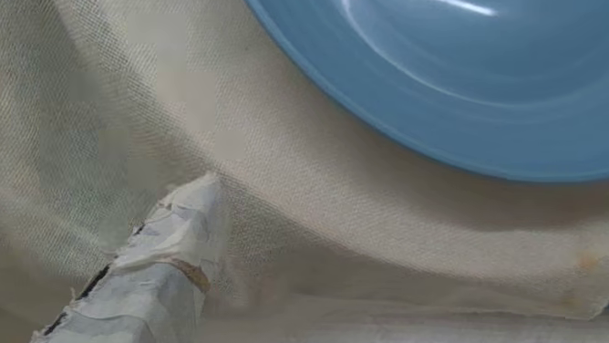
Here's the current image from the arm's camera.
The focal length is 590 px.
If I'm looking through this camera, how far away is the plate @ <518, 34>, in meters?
The plate @ <518, 34> lies at roughly 0.188 m from the camera.
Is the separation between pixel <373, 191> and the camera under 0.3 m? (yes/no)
yes
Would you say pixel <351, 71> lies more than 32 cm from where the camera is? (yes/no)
no
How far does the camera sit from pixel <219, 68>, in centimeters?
Seen from the camera, pixel <219, 68> lies at a depth of 17.2 cm.
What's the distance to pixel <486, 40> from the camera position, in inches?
Looking through the camera, pixel <486, 40> is about 7.3 in away.
